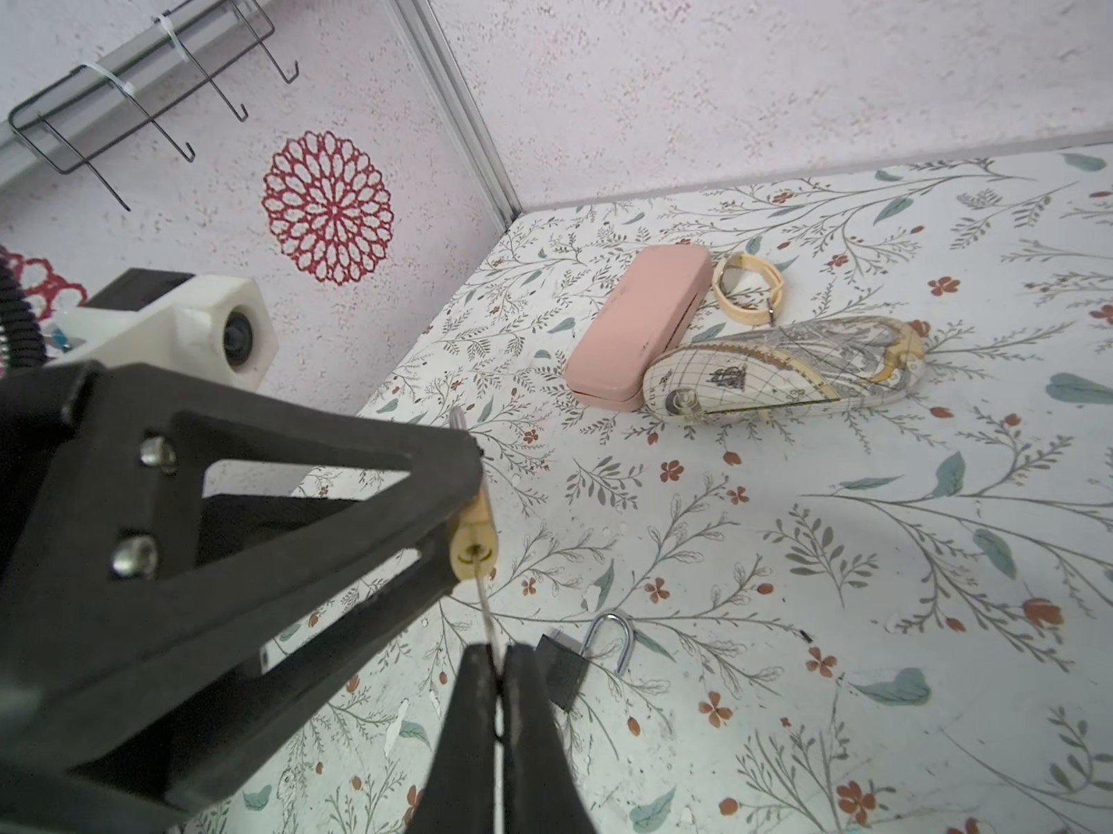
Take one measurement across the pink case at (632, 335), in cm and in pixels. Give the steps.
Actual span: about 16.6 cm
Edge pixels: (592, 404), (685, 244)
Span in the image = sqrt((685 - 592)^2 + (404 - 244)^2) = 185 px
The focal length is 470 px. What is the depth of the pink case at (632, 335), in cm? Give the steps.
Distance = focal length * actual span / span in the image = 470 * 16.6 / 185 = 42.2 cm
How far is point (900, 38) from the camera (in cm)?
38.0
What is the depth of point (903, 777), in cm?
19.0
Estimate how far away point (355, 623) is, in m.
0.104
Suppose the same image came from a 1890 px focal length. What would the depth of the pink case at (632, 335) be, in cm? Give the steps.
Distance = focal length * actual span / span in the image = 1890 * 16.6 / 185 = 169.6 cm
